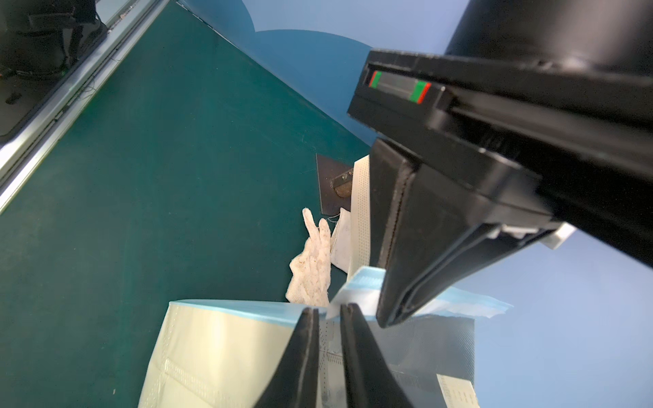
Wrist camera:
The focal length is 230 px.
After a 400mm push forward along its pointing axis, is the end effector still shy of the white cotton glove? Yes or no?

No

side-to-side offset of the white cotton glove from fingertips
A rough figure will do.

It comes to 30mm to the left.

